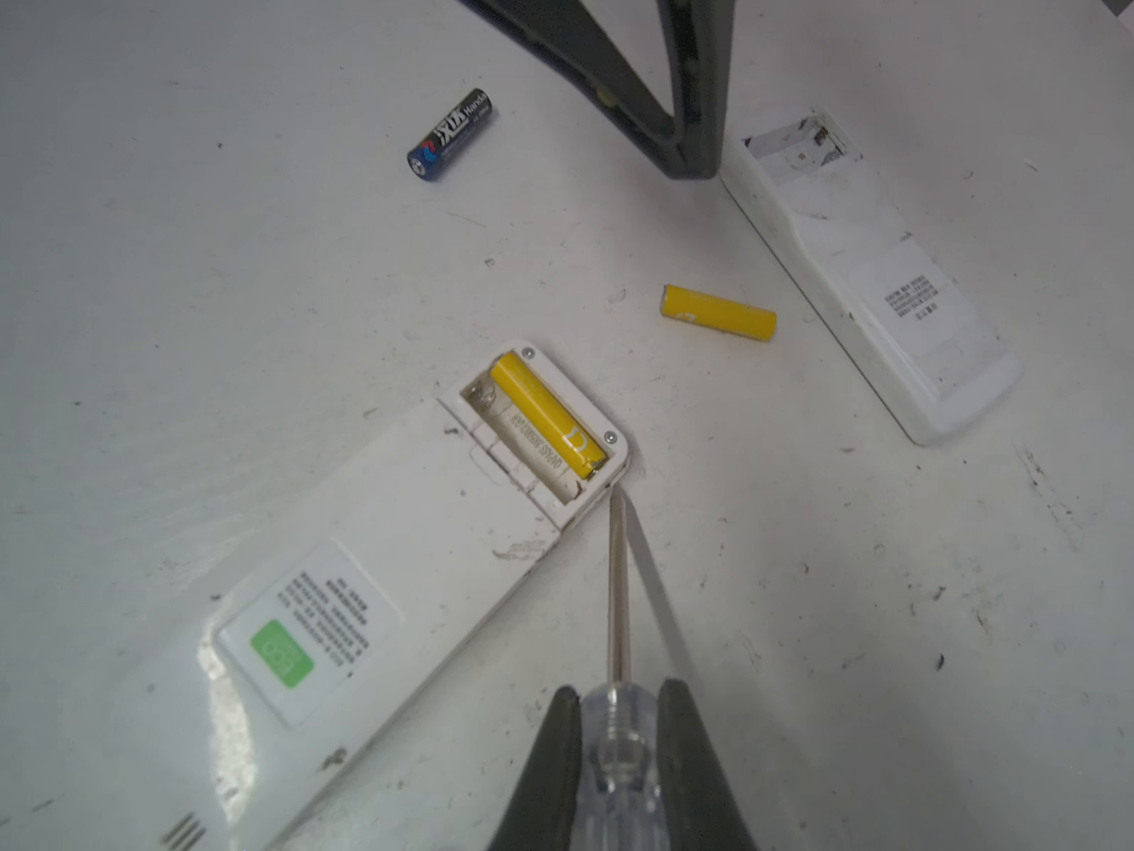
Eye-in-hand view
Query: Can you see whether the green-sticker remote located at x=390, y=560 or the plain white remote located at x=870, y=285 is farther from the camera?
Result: the plain white remote
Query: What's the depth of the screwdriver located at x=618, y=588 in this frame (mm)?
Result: around 127 mm
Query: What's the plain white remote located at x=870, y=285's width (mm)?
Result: around 52 mm
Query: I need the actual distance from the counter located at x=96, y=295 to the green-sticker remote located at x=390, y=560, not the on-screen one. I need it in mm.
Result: around 125 mm
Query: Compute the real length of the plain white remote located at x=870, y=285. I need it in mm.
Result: around 149 mm
